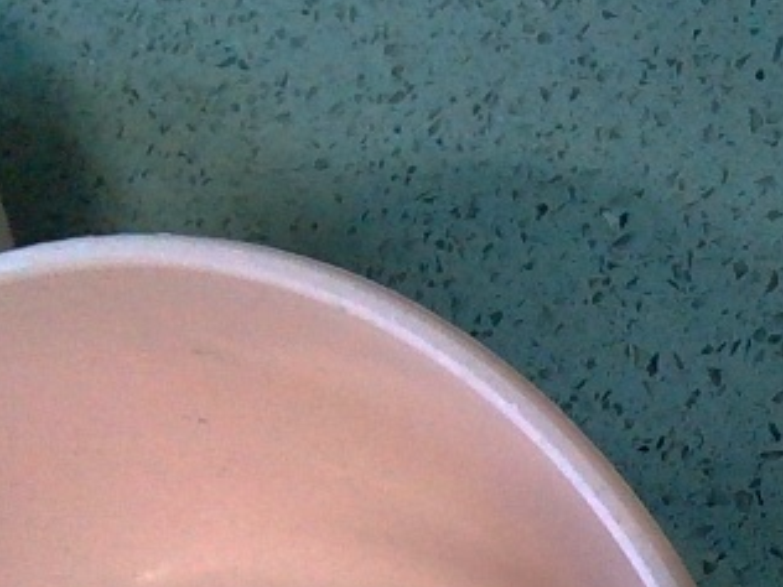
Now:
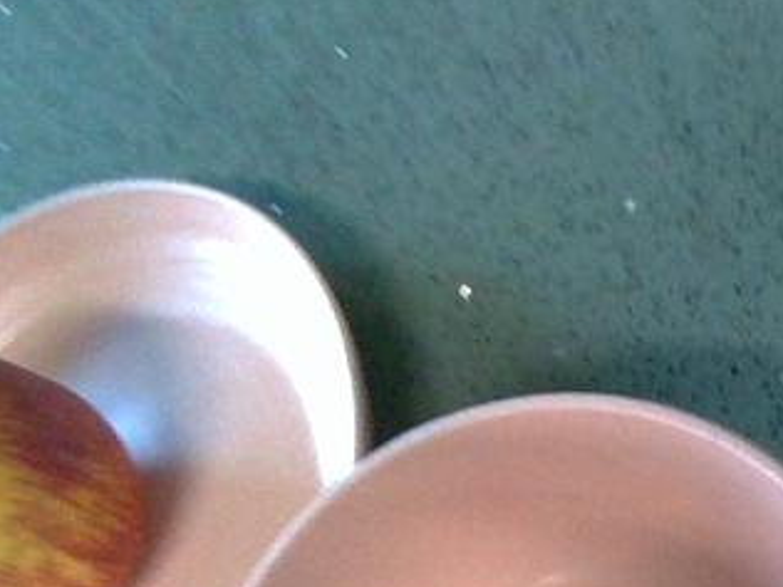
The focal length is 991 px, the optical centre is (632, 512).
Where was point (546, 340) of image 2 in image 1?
[283, 173]
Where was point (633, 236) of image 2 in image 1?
[401, 22]
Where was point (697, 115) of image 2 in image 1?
out of view
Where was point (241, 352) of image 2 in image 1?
out of view
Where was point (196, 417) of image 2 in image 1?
out of view
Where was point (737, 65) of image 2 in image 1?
out of view
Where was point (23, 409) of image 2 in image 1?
out of view
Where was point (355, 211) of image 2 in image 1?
out of view
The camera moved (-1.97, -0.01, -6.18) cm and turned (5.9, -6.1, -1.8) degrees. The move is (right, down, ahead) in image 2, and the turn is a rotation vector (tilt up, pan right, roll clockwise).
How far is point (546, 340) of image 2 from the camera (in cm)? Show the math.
Same point in image 1: (283, 173)
Lens distortion: small
Corrected for the turn = (283, 173) rotated by (-5.9, 6.1, 1.8) degrees = (414, 283)
Disparity in x = 414 - 546 = -132 px
Pixels from centre = 414 - 632 = -218 px
Depth = (focal length * move right - pixels from centre * move ahead) / disparity = (991 * (-1.97) - (-218) * (-6.18)) / (-132) = (-1952.27 - 1347.24) / (-132) = -3299.51 / (-132) = 25.0 cm
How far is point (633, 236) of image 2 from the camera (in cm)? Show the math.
Same point in image 1: (401, 22)
Lens distortion: small
Corrected for the turn = (401, 22) rotated by (-5.9, 6.1, 1.8) degrees = (530, 146)
Disparity in x = 530 - 633 = -103 px
Pixels from centre = 530 - 632 = -102 px
Depth = (focal length * move right - pixels from centre * move ahead) / disparity = (991 * (-1.97) - (-102) * (-6.18)) / (-103) = (-1952.27 - 630.36) / (-103) = -2582.63 / (-103) = 25.1 cm
